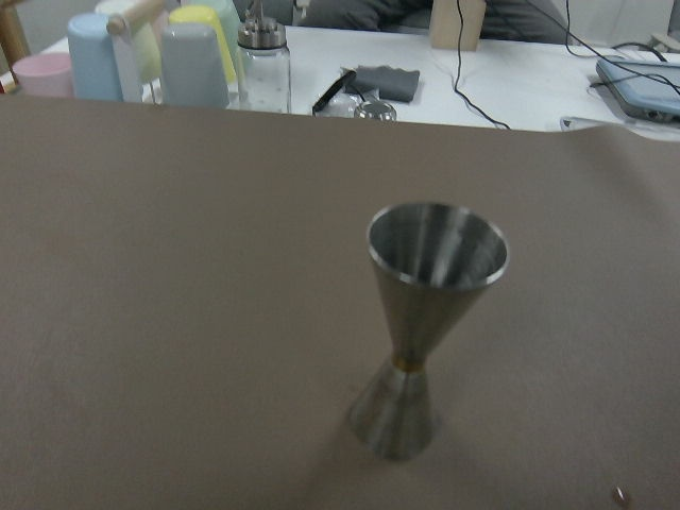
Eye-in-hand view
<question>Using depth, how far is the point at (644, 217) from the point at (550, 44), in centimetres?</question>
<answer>Around 85.2 centimetres.</answer>
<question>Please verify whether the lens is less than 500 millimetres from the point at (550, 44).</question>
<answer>No.</answer>
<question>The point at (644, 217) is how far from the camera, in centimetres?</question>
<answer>Around 38.9 centimetres.</answer>
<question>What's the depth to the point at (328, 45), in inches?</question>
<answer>Around 39.9 inches.</answer>
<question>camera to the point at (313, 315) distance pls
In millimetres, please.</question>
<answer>Around 293 millimetres.</answer>
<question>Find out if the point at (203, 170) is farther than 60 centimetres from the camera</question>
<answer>No.</answer>
